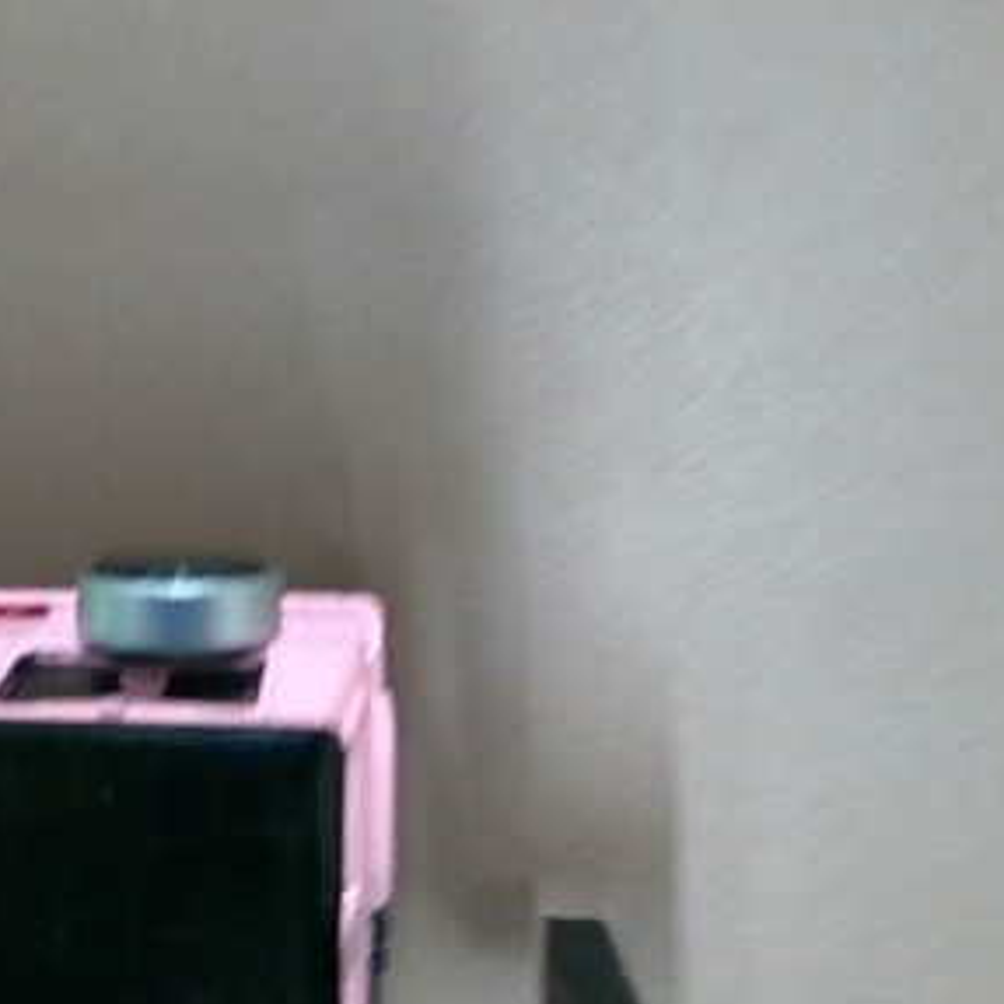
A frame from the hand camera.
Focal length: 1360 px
Prompt: What is the length of the silver round knob at (148, 603) at its widest or tallest, whichever is longer?
Response: From one end to the other, the silver round knob at (148, 603) is roughly 18 millimetres.

Prompt: Find the depth of the silver round knob at (148, 603).
Response: By my estimate, the silver round knob at (148, 603) is 122 millimetres from the camera.

